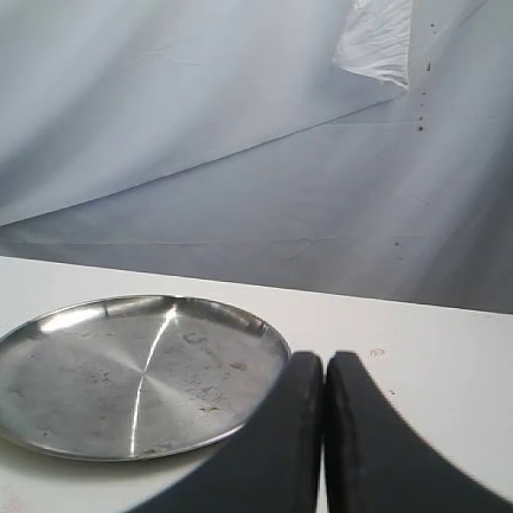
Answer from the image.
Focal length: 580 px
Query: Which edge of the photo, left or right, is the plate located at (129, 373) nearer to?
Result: left
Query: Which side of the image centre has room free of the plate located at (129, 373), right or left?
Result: right
